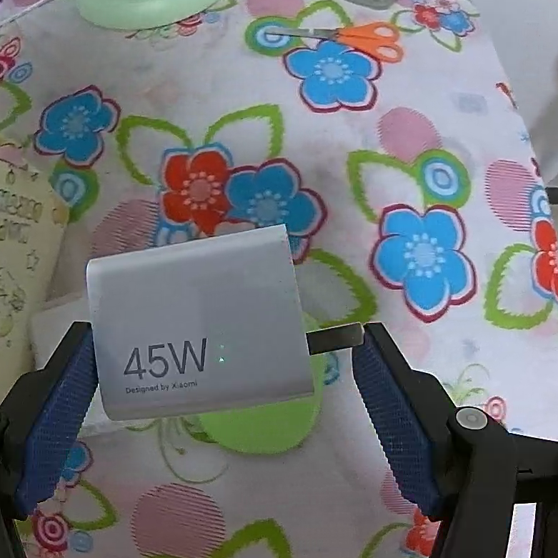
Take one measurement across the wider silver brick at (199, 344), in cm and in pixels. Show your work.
True size ~ 4.5 cm
Edges: (183, 242), (211, 412)
Size in pixels = sqrt((211 - 183)**2 + (412 - 242)**2) = 172 px
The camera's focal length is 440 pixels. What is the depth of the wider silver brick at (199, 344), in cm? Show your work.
Depth = focal length * true size / size in pixels = 440 * 4.5 / 172 = 11.5 cm
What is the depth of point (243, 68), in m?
0.360
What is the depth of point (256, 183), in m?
0.312
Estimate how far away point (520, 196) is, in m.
0.295
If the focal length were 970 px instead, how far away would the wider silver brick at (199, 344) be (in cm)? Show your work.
Depth = focal length * true size / size in pixels = 970 * 4.5 / 172 = 25.4 cm
